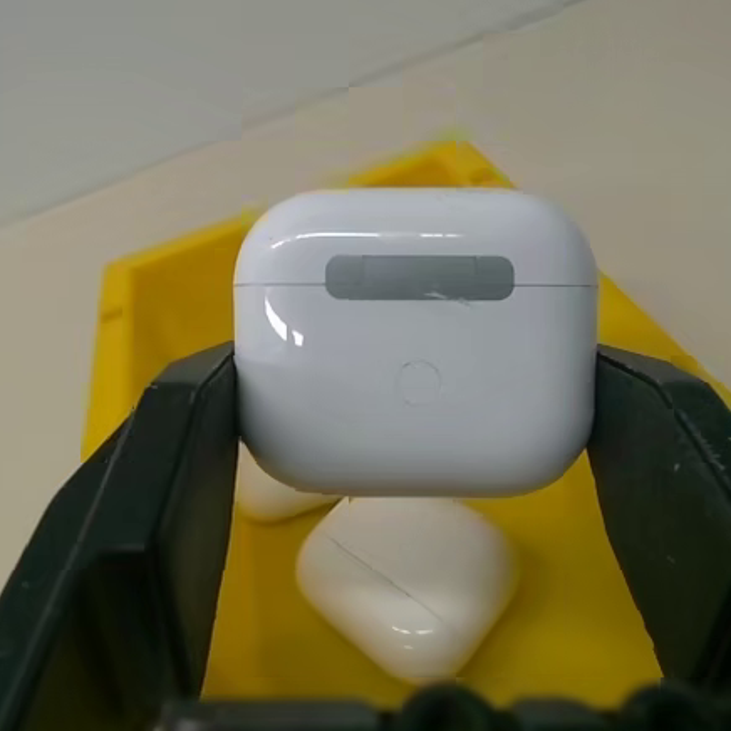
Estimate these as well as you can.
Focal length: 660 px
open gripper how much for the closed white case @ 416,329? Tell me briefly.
Side to side, the width of the closed white case @ 416,329 is about 1.9 inches.
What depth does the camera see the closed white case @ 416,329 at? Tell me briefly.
Relative to the camera, the closed white case @ 416,329 sits at a depth of 3.4 inches.
